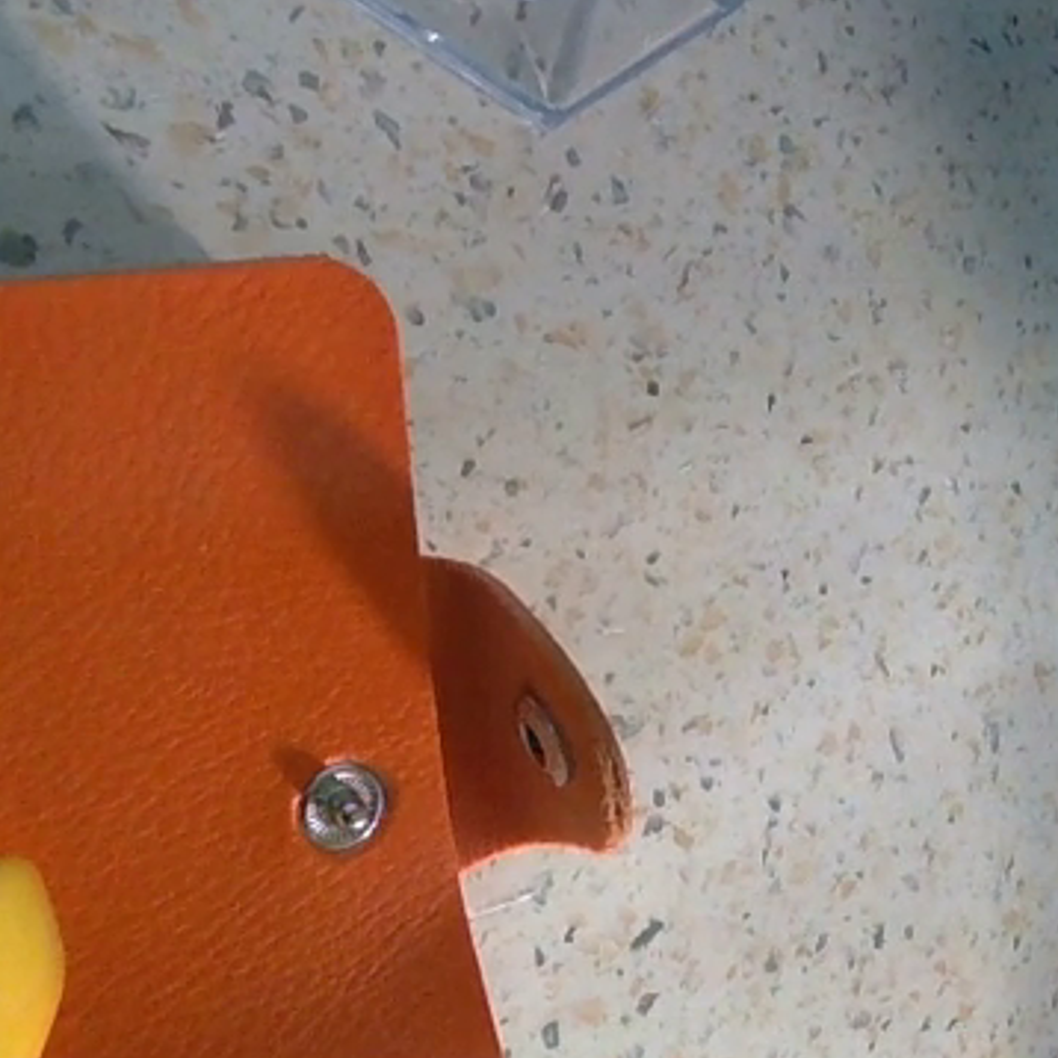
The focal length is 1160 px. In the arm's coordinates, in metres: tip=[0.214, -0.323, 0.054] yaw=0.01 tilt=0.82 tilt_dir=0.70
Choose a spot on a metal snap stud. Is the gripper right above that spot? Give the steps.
Metal snap stud: at (347, 799)
Where the gripper would land: (476, 871)
Offset right in the picture ≈ -0.013 m
Offset up in the picture ≈ 0.009 m
Picture right, in the arm's axes = (cos(yaw), sin(yaw)) = (cos(0.01), sin(0.01)) = (1.000, 0.010)
Picture up, in the arm's axes = (-sin(yaw), cos(yaw)) = (-0.010, 1.000)
Move = offset right × picture right + offset up × picture up = -0.013 × (1.000, 0.010) + 0.009 × (-0.010, 1.000) = (-0.013, 0.009) m
New position = tip + move = (0.214, -0.323) + (-0.013, 0.009) = (0.201, -0.314) m
Length of the move = √((-0.013)² + 0.009²) = 0.016 m
Lined up (within 0.02 m)? 0.016 < 0.02, so yes
